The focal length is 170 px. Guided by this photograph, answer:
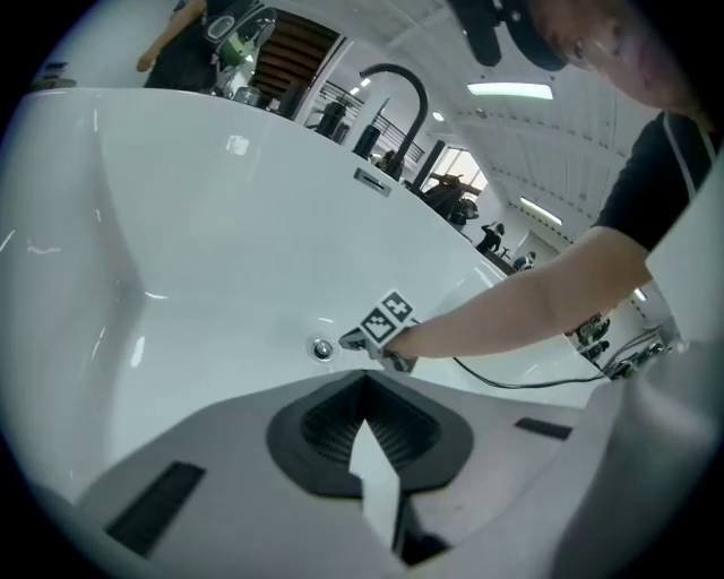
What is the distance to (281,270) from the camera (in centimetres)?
38.8

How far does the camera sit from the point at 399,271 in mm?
561

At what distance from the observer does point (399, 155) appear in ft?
1.301

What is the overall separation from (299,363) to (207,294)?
0.301 meters

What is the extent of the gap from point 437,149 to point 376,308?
514mm

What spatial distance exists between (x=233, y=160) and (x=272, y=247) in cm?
19.3

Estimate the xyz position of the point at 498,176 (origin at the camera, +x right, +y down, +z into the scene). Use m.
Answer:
(3.139, -2.511, 2.829)

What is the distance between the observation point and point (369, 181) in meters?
0.365

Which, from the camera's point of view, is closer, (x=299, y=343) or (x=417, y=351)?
(x=417, y=351)

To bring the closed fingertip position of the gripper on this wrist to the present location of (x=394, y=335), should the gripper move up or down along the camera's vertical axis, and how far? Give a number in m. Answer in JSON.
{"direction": "down", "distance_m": 0.050}

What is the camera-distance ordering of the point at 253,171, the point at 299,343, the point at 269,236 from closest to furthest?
the point at 253,171, the point at 269,236, the point at 299,343

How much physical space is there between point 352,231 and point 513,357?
2.821ft

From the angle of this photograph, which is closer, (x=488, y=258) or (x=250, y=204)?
(x=250, y=204)

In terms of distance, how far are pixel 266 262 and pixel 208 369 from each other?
312 millimetres

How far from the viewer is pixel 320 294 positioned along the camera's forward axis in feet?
1.556

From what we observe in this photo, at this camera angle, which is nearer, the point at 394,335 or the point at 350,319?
the point at 394,335

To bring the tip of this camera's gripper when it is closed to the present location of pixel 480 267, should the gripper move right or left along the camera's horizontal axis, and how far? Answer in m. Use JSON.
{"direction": "right", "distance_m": 0.561}

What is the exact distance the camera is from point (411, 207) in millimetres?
453

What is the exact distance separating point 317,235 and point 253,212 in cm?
14.7

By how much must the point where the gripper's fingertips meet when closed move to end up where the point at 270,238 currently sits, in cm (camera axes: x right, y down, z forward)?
(-20.1, -16.0, 22.8)

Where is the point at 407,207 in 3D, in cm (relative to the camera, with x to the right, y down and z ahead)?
(13.6, -22.7, 44.9)

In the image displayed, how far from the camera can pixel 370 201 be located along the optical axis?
1.293 feet

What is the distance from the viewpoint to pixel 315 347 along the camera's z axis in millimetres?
492

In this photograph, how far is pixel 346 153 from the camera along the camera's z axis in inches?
12.28

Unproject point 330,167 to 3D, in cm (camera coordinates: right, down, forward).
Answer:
(-6.1, -25.3, 31.5)

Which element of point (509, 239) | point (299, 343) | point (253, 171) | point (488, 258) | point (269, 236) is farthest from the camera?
point (509, 239)

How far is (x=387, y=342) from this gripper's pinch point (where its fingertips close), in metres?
0.294
